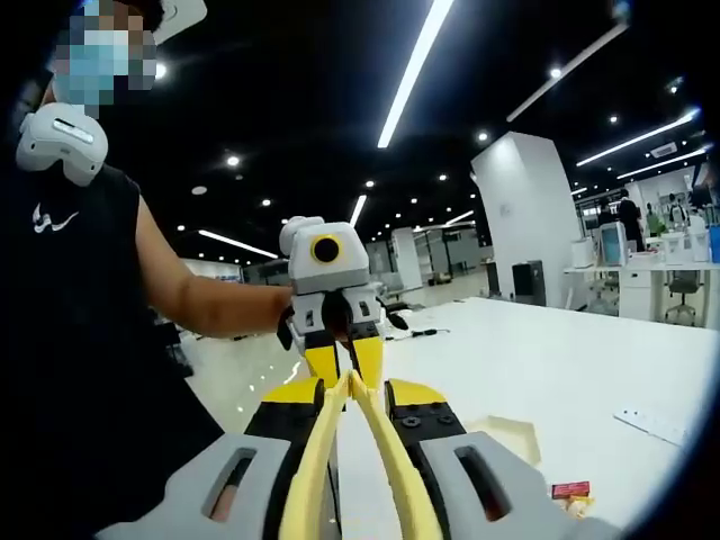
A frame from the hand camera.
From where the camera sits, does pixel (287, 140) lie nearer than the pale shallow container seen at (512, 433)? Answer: nope
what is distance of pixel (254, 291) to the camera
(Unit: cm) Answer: about 32.1 cm
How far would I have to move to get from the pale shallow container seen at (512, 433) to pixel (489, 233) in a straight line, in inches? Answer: about 138.4 in
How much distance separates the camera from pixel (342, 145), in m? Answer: about 2.714 m
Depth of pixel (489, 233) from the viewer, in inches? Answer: about 126.7 in
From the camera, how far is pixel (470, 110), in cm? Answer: about 205.2 cm
